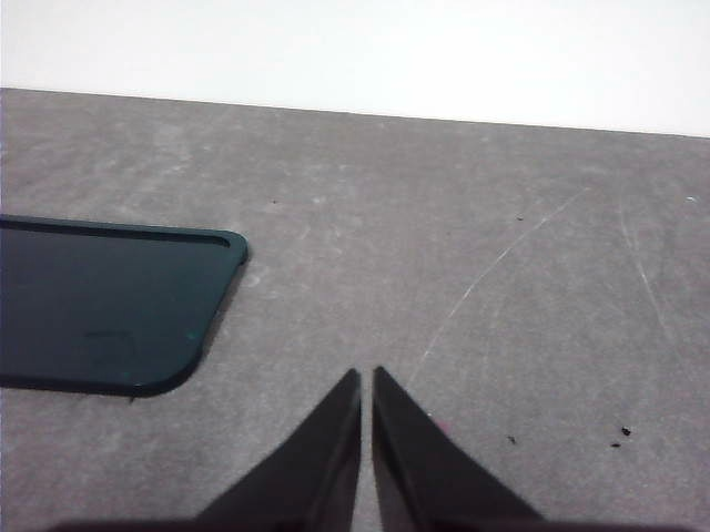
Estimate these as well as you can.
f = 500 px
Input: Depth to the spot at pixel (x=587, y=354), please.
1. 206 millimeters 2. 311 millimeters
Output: 2.
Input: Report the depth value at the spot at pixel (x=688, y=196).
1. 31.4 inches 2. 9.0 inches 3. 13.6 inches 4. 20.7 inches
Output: 4.
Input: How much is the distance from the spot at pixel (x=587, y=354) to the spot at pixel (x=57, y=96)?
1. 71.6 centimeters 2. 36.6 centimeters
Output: 1.
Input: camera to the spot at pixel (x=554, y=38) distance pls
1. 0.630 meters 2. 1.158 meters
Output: 1.
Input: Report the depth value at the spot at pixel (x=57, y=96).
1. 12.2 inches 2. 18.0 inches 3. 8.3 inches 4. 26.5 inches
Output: 4.
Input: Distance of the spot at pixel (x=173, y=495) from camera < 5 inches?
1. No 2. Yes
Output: 1.
